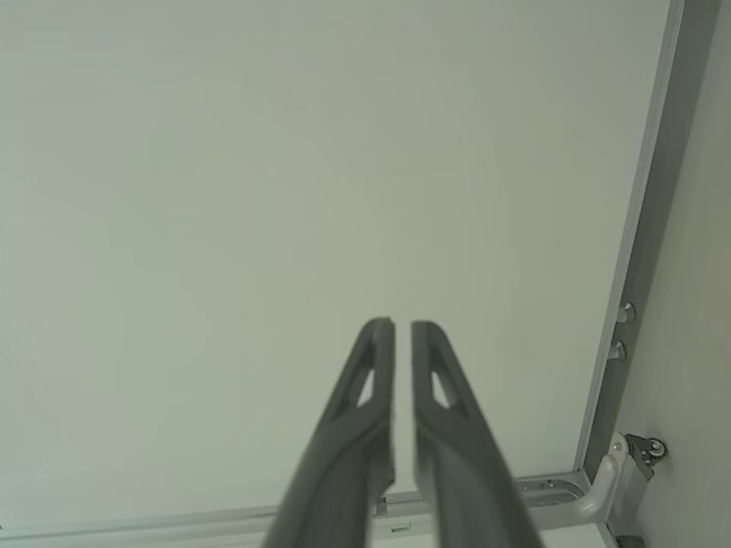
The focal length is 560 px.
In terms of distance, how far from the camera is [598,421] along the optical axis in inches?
43.63

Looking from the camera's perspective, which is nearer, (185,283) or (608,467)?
(185,283)

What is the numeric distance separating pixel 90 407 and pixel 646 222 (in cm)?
97.8

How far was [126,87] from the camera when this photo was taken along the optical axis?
0.699m

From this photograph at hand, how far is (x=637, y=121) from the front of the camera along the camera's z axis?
74.9cm

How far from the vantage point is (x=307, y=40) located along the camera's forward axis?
683 mm

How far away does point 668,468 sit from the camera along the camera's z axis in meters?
0.887

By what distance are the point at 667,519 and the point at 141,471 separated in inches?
36.93

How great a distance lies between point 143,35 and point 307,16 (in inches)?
7.74

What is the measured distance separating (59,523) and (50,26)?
36.70 inches

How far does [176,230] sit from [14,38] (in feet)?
0.967

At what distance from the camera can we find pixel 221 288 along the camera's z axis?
2.776 ft

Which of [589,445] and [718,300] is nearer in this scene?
[718,300]

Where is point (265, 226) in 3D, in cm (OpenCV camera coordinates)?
(-14.3, -6.8, 80.1)

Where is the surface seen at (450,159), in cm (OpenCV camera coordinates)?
(11.8, -15.7, 76.5)

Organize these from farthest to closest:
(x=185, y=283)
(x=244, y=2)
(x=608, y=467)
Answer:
(x=608, y=467) > (x=185, y=283) > (x=244, y=2)

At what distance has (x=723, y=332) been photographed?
0.727 meters

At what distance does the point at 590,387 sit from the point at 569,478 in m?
0.230

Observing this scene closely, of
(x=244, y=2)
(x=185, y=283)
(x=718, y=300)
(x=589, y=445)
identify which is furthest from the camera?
(x=589, y=445)

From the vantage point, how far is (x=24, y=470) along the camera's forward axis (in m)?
1.015

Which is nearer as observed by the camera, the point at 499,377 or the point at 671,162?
the point at 671,162

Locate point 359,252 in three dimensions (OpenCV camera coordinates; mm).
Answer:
(-9, -32, 829)

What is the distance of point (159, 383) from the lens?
3.051 ft
